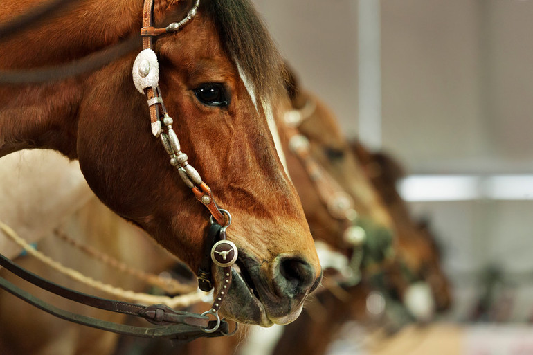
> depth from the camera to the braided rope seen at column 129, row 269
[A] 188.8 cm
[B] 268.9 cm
[A] 188.8 cm
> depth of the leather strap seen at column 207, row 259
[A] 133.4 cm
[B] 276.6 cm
[A] 133.4 cm
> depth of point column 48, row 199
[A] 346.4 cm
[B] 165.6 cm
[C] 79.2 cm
[B] 165.6 cm
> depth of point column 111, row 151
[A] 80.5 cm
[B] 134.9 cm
[B] 134.9 cm
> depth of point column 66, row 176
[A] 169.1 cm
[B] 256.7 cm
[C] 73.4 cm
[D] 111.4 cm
[A] 169.1 cm
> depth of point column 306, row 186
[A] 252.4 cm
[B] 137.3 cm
[A] 252.4 cm
